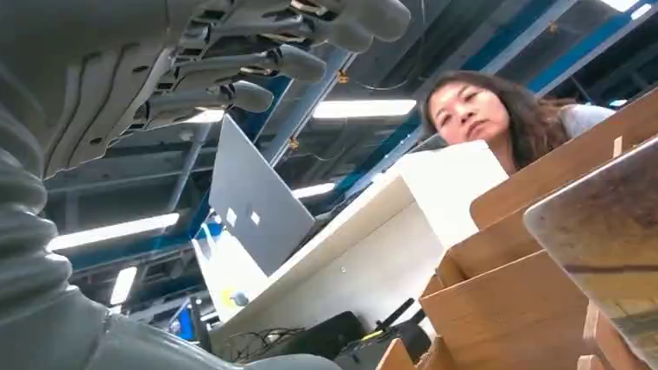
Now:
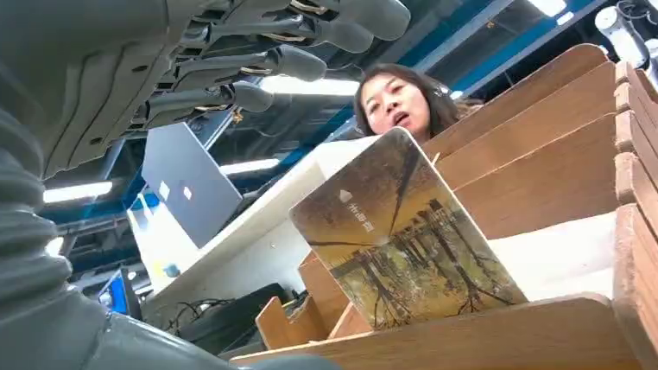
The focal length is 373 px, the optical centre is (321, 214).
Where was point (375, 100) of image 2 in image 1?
[446, 112]
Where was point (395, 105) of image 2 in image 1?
[470, 115]
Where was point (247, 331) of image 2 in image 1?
hidden
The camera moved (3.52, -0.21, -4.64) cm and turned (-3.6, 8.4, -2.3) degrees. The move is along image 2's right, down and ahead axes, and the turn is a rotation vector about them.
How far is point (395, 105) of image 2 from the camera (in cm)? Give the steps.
Same point in image 1: (470, 115)
Lens distortion: small
Without the rotation = (470, 115) rotated by (3.6, -8.4, 2.3) degrees = (416, 100)
Shift in x = 416 - 395 = 21 px
Pixels from centre = 416 - 321 = 95 px
Depth = (focal length · move right - pixels from centre · move ahead) / shift = (373 · 3.52 - 95 · (-4.64)) / 21 = (1312.96 - (-440.8)) / 21 = 1753.76 / 21 = 83.5 cm
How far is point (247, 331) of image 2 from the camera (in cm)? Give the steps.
Same point in image 1: hidden, so can't triangulate
Depth ≈ 72.7 cm
